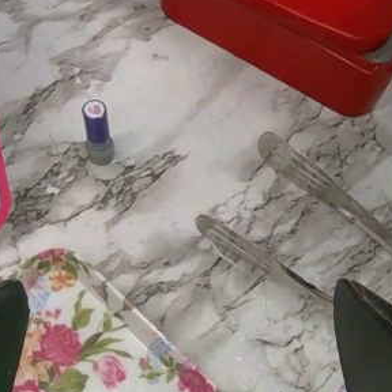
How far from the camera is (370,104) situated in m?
0.41

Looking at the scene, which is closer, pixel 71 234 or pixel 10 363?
pixel 10 363

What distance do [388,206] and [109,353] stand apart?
21.0cm

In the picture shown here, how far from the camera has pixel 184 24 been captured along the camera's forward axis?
0.45 metres

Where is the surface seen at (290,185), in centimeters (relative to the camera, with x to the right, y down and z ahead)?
(6.5, -0.7, 40.3)

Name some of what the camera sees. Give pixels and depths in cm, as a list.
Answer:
- red box [264, 40]: 41.4 cm

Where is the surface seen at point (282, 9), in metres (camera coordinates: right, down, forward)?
(0.056, -0.120, 0.383)

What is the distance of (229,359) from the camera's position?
35.2 centimetres

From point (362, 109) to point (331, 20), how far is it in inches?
2.85

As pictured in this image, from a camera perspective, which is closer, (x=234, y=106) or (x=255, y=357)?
(x=255, y=357)

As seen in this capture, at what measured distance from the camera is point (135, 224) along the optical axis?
0.39 metres

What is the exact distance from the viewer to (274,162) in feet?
1.33

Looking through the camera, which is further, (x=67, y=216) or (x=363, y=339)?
(x=67, y=216)

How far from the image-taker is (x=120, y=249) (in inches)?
14.84

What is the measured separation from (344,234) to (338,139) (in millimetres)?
72

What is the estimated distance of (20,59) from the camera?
0.43m

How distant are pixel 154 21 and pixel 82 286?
8.35 inches

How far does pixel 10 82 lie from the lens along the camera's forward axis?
0.42 m
